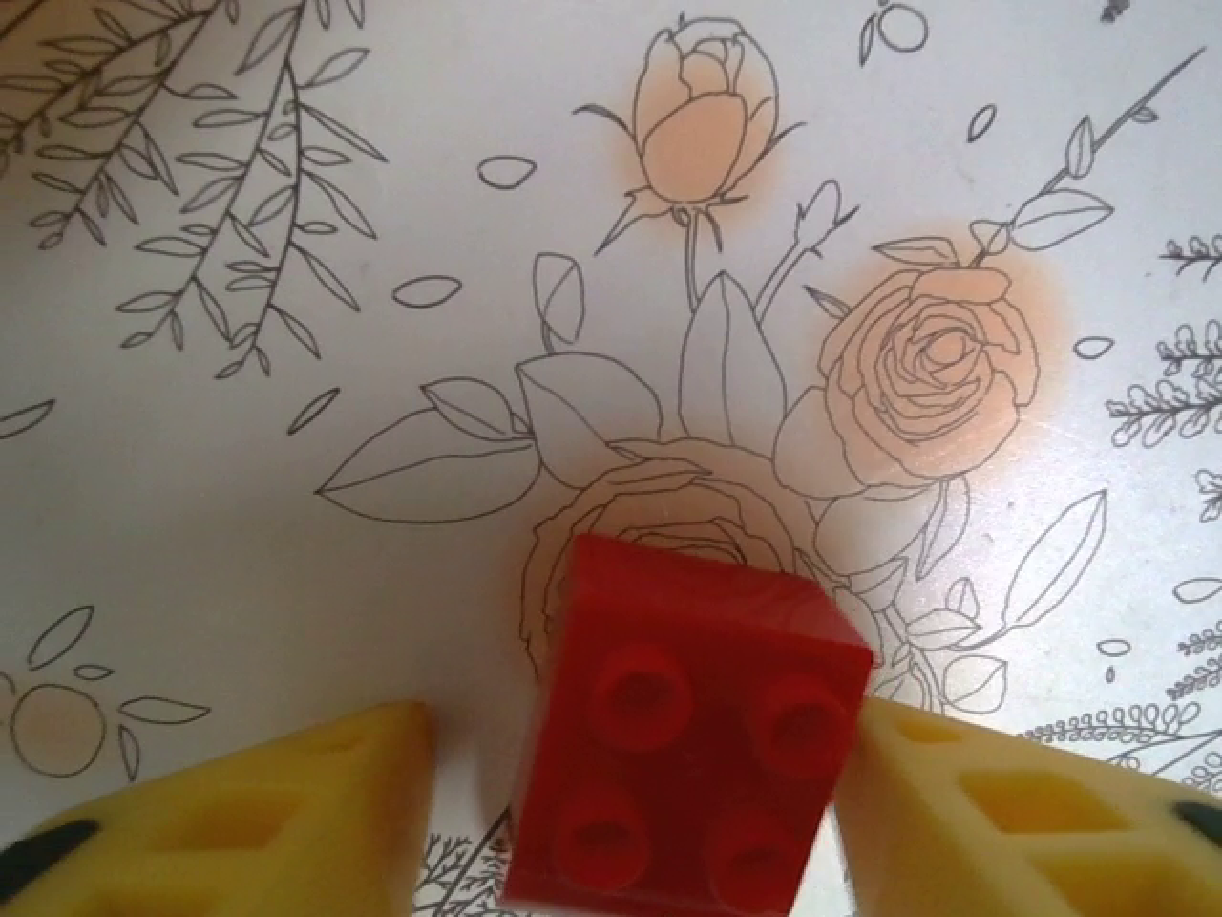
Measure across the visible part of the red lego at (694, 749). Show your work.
True size ≈ 3.2 cm
Endpoints: (537, 713), (835, 782)
Size in pixels = √((835 − 537)² + (782 − 713)²) = 306 px
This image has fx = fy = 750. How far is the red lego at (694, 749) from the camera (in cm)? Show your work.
Distance from the camera = focal length × true size ÷ size in pixels = 750 × 3.2 ÷ 306 = 7.8 cm
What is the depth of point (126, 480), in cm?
8.5
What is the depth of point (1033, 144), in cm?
8.3
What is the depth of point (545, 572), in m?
0.090
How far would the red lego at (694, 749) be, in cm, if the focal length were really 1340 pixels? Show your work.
Distance from the camera = focal length × true size ÷ size in pixels = 1340 × 3.2 ÷ 306 = 14.0 cm
